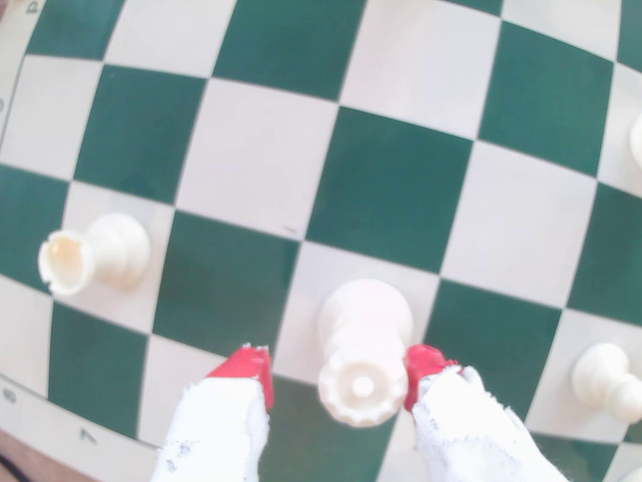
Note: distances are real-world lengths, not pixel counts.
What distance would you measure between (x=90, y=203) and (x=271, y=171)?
0.055m

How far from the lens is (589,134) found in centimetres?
13.2

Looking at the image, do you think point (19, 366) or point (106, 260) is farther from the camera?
point (19, 366)

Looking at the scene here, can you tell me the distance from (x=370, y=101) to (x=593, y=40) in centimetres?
6.8

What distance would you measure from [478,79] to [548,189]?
34 mm

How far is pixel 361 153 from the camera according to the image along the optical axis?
0.138 metres

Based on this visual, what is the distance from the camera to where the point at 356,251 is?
139 millimetres

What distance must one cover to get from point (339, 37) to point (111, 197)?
0.077 metres

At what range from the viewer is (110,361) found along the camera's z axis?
0.487 feet

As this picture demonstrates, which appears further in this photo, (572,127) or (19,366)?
(19,366)

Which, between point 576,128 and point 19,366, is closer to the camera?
point 576,128

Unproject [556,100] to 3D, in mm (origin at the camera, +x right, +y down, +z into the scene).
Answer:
(62, -38, 132)

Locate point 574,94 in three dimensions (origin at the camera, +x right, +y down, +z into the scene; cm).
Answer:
(6.8, -4.1, 13.1)

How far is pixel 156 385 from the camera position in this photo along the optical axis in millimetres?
147

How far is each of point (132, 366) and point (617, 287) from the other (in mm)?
140

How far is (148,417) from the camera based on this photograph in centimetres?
14.8

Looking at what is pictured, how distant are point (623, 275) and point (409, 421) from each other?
2.86 inches

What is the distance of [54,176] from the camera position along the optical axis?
0.481 ft

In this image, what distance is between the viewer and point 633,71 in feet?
0.422

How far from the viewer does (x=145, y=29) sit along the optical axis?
14.1 cm

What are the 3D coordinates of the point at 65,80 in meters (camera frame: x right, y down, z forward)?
(-0.080, -0.050, 0.144)
